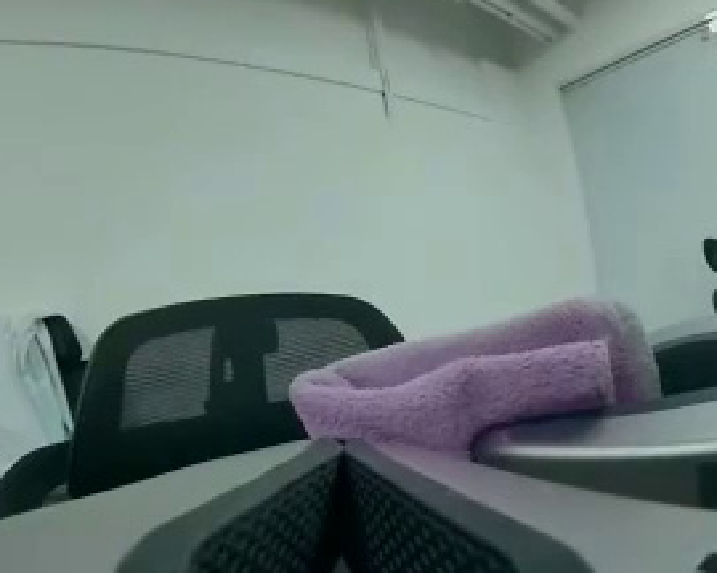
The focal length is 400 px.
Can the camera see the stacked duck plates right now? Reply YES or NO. NO
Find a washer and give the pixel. I can't see the washer here.
How far off is the cloth at (487, 367) from whoever took this picture? Close to 11.1 cm.
